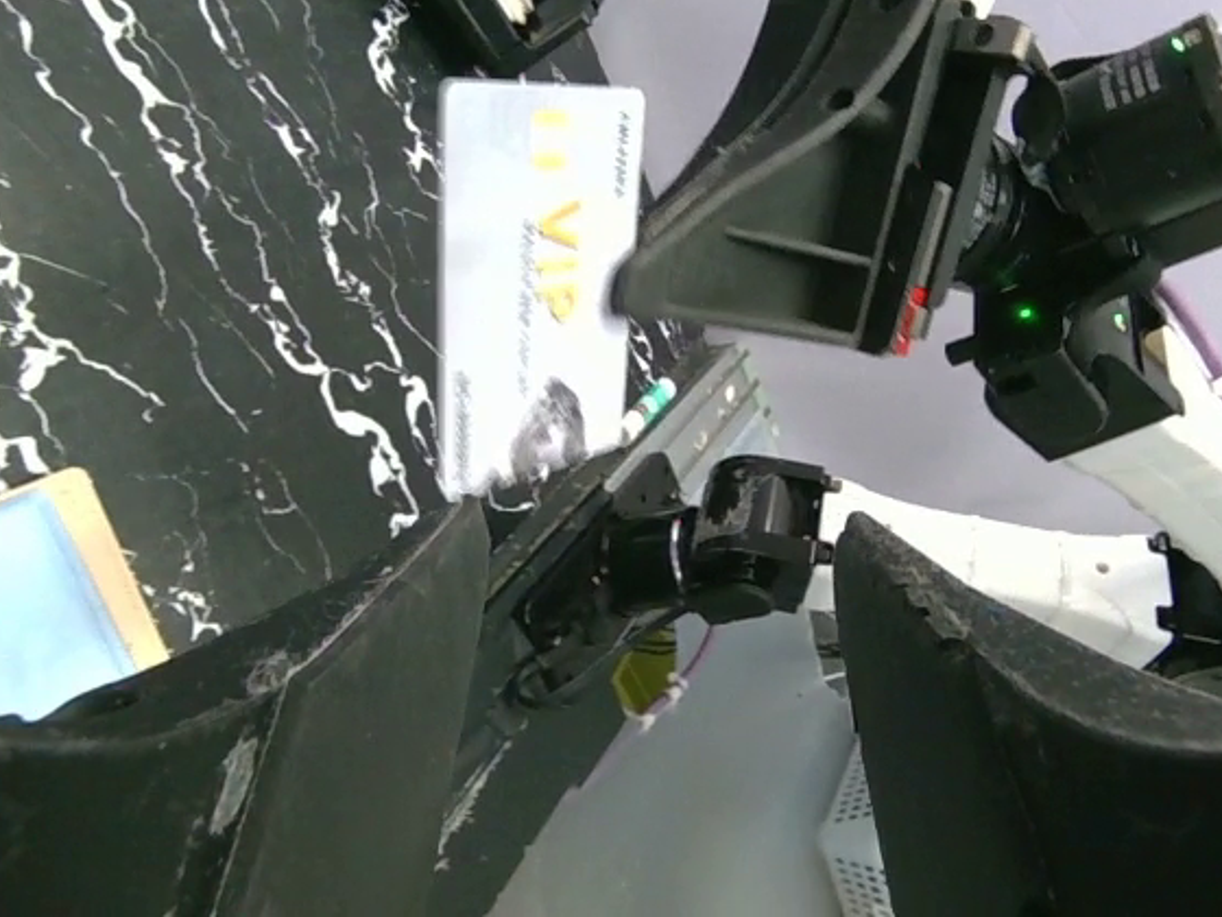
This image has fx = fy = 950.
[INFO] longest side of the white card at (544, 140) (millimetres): 85
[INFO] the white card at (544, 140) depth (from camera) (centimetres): 19.2
